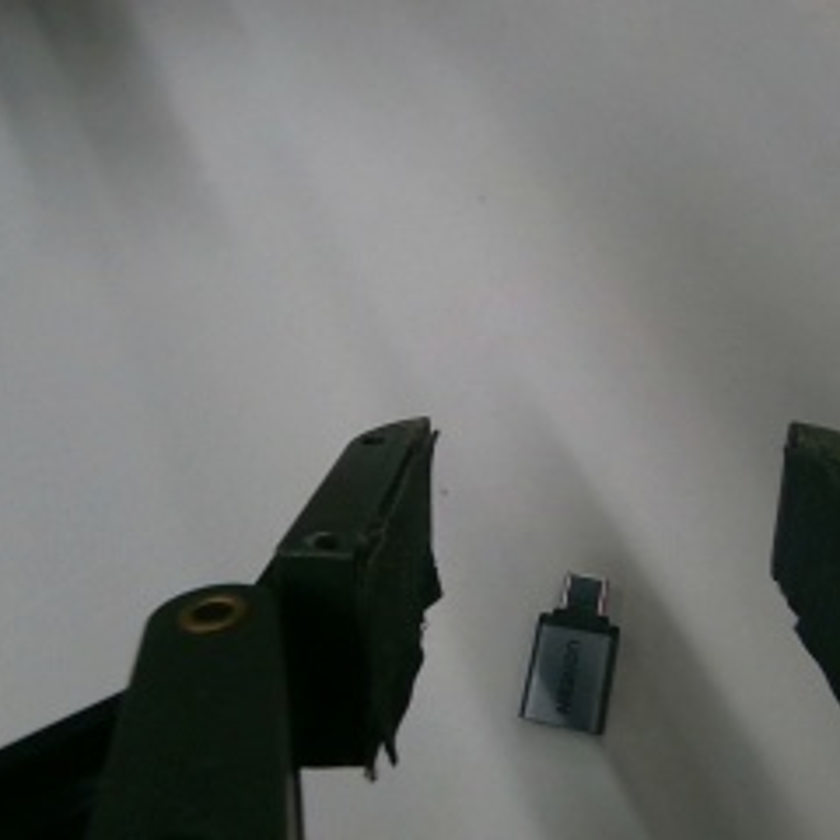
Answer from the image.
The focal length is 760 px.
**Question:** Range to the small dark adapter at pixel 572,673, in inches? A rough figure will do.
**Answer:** 5

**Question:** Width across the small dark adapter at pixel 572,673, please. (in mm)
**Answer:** 13

